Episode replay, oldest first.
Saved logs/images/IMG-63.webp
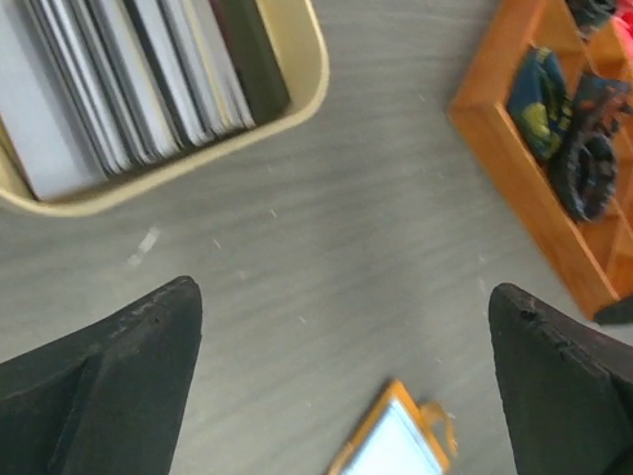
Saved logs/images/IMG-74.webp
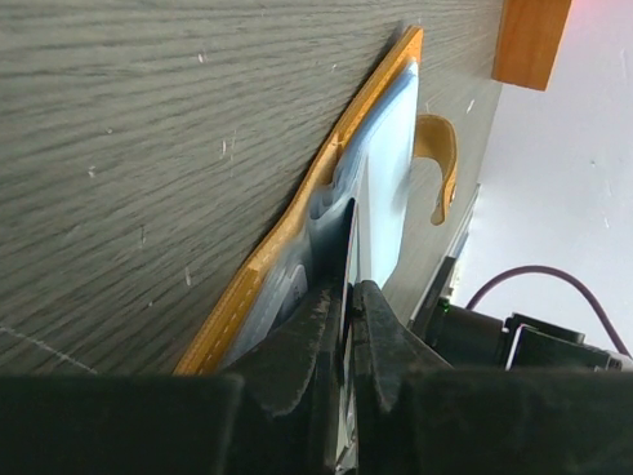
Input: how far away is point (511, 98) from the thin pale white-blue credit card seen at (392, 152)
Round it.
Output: 23 in
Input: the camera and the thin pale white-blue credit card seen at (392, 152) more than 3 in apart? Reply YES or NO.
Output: YES
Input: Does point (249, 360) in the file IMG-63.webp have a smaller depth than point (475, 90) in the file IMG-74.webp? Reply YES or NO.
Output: YES
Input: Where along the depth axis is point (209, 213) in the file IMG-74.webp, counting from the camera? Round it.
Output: 4 in
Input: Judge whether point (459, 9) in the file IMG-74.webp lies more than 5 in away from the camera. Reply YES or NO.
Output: YES
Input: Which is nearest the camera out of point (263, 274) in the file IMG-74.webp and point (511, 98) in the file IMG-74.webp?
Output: point (263, 274) in the file IMG-74.webp
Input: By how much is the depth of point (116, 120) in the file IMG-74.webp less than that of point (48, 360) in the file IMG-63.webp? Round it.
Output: 1 in
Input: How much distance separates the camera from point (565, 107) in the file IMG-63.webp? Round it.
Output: 19 in
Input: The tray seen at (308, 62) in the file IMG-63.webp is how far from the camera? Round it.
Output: 12 in
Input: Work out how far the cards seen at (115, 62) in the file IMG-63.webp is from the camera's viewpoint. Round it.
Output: 10 in
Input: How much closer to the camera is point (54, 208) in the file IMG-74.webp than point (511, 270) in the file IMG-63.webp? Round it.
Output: 18 in
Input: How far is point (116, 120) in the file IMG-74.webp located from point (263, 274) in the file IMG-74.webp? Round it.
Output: 2 in
